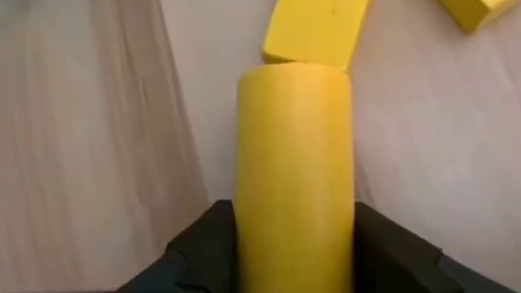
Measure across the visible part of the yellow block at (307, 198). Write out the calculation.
Real size ≈ 2.7 cm
Edges: (235, 198), (353, 198)
Size in pixels = 353 - 235 = 118 px
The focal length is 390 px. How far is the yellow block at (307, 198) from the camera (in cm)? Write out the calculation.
Distance = focal length · real size / size in pixels = 390 · 2.7 / 118 = 8.9 cm
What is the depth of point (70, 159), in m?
0.119
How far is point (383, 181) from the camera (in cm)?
10.3
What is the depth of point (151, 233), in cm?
11.2
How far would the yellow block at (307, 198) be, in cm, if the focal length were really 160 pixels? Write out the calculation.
Distance = focal length · real size / size in pixels = 160 · 2.7 / 118 = 3.7 cm
